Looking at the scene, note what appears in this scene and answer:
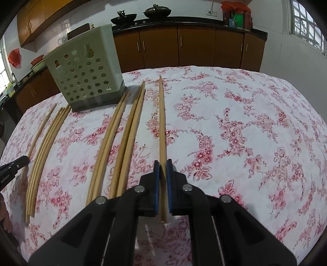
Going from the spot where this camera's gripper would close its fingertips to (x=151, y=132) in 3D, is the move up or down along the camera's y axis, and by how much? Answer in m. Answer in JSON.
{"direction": "up", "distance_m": 0.038}

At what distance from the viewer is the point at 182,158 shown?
0.137 m

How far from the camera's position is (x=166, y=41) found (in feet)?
3.366

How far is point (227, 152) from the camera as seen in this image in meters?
0.135

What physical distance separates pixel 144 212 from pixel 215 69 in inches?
14.28

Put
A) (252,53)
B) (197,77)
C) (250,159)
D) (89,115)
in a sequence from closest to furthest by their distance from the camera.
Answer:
(250,159)
(89,115)
(197,77)
(252,53)

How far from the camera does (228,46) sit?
102.7cm

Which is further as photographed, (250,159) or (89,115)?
(89,115)

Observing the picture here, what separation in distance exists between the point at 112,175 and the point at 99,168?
0.063 ft

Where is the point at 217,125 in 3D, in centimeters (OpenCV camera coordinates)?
(7.7, -1.2, 16.5)

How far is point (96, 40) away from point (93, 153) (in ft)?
0.532

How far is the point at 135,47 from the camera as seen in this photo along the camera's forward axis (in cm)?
105.2

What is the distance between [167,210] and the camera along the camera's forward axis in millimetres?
101

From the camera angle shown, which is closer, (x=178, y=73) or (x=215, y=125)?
(x=215, y=125)

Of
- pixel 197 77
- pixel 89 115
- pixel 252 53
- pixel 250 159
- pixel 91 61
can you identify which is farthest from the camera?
pixel 252 53

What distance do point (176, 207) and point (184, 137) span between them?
103 millimetres

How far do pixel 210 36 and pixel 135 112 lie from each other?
137.1cm

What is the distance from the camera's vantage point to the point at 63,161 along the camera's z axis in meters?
0.142

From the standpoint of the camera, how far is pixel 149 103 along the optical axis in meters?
0.208

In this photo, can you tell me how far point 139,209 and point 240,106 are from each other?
221 millimetres

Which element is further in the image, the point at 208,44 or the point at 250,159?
the point at 208,44

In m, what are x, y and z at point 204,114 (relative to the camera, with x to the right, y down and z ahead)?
(0.063, -0.028, 0.181)

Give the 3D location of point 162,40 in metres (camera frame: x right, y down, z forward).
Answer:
(0.003, -0.941, 1.017)

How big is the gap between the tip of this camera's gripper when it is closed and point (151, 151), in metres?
0.027

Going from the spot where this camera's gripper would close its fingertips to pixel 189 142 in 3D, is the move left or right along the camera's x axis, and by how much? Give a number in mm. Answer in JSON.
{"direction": "right", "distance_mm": 31}

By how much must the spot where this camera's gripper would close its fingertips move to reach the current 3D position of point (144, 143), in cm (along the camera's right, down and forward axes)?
(-2.4, -2.4, 2.5)

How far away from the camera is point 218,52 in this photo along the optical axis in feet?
3.603
